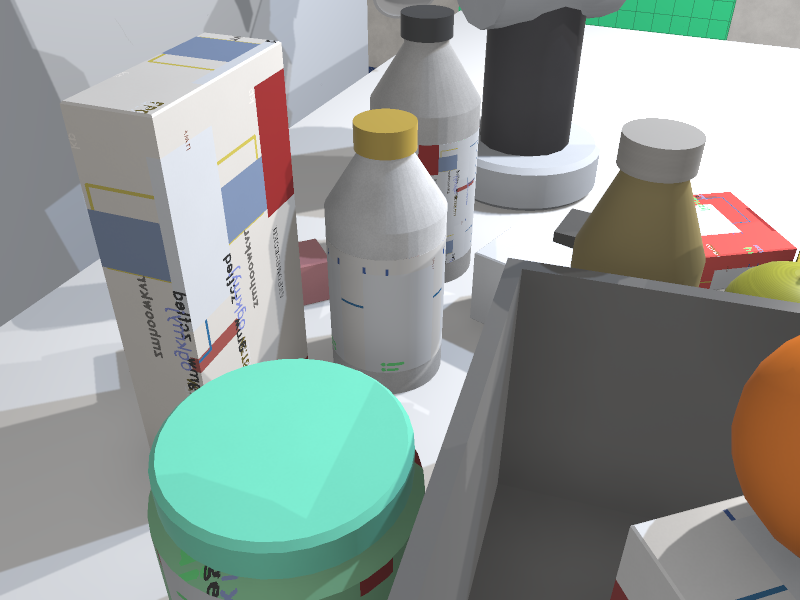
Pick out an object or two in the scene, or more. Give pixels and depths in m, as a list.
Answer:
- box [193, 213]: 0.273 m

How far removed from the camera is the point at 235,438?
0.23 metres

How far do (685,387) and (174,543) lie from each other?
192 mm

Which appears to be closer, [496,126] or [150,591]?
[150,591]

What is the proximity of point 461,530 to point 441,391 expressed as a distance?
6.83 inches

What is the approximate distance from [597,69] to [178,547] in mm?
767

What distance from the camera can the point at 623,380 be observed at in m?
0.29

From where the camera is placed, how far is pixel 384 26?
2978 millimetres

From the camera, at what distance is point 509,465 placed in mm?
339

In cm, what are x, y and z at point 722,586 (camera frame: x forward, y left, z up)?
(21.6, -9.2, -8.2)

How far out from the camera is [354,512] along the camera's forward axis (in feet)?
0.67

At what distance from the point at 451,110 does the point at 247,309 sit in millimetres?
176

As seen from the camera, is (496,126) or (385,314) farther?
(496,126)

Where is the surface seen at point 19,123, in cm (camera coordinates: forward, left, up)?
(60.6, 30.5, 14.2)

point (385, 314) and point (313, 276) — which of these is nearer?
point (385, 314)

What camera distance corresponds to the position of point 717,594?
0.21 metres

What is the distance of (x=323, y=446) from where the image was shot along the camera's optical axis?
224mm

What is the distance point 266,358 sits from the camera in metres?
0.35
